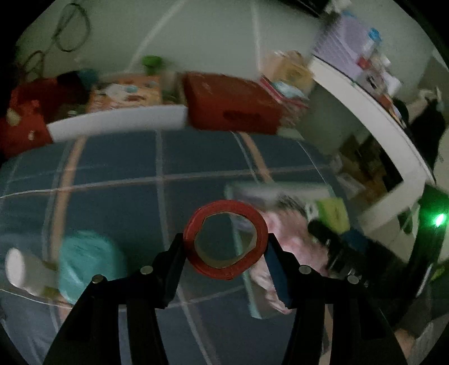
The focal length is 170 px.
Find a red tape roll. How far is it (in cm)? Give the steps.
Position in the image: (228, 273)
Edges: (191, 263), (257, 211)
Size in pixels = sqrt((257 - 191)**2 + (263 - 211)**2) = 84 px
Physical size ~ 5.8 cm
Depth = focal length * physical size / size in pixels = 170 * 5.8 / 84 = 11.7 cm
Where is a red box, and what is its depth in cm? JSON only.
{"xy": [222, 103], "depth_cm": 47.7}
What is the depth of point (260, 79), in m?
0.650
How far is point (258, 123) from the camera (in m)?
0.577
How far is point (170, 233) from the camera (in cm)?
25.7
